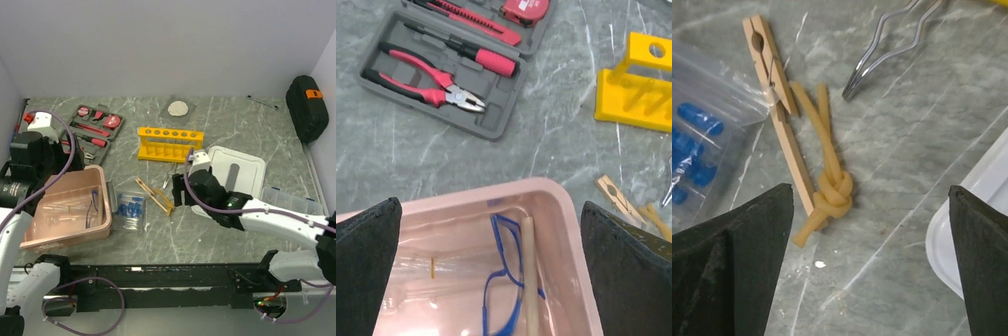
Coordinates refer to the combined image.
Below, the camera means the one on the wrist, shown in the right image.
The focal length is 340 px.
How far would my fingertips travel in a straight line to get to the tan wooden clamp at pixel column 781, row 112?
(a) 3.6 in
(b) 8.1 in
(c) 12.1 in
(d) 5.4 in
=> d
